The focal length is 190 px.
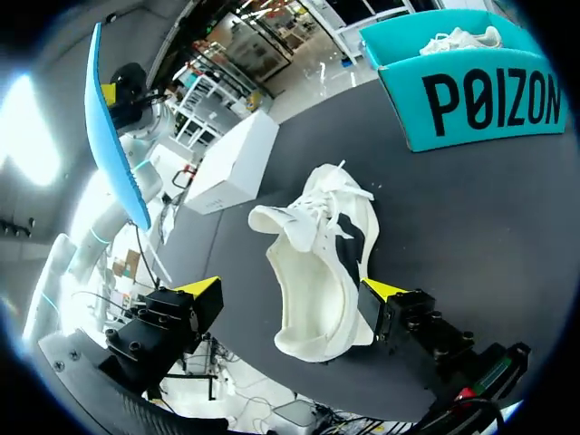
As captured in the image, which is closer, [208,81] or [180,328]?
[180,328]

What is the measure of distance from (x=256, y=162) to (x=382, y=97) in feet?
1.244

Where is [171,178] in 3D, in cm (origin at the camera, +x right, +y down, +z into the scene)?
(-300.0, -89.3, 407.7)

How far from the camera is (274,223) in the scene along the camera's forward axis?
190mm

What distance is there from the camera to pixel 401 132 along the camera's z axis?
288 mm

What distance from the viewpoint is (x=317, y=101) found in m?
2.126

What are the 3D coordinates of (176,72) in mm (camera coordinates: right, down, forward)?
(-2825, -3469, 3080)

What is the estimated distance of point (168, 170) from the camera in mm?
3999

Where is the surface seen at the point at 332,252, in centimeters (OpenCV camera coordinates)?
(4.0, 3.8, 18.4)

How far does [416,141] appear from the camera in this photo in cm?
23.6

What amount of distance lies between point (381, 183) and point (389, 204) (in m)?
0.042

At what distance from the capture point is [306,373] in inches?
8.63

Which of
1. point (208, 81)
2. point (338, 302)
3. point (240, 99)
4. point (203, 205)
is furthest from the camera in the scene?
point (240, 99)

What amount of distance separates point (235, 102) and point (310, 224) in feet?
12.007

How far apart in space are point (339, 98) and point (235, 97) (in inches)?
128.85

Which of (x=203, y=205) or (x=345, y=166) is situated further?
(x=203, y=205)

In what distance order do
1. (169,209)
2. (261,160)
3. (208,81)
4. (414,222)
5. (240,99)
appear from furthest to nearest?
1. (240,99)
2. (208,81)
3. (169,209)
4. (261,160)
5. (414,222)

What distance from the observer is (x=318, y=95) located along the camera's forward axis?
217.9 cm

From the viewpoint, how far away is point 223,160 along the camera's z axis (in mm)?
539

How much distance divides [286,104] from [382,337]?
10.490 feet

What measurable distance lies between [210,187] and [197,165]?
16.156 feet

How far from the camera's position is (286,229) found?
164mm

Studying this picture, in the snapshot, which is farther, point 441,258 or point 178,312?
point 441,258
